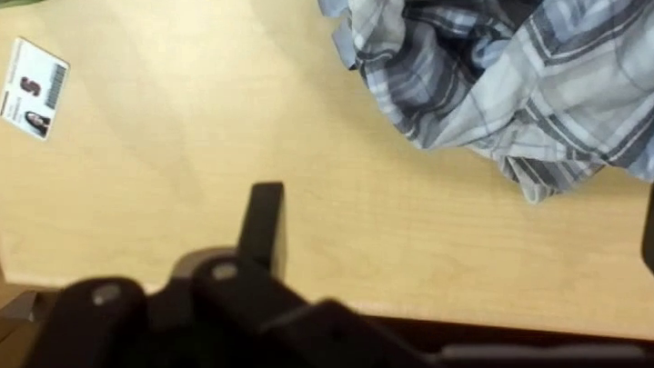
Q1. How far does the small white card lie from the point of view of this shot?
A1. Approx. 0.613 meters

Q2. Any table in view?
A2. Yes

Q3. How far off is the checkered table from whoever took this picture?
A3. Not in the image

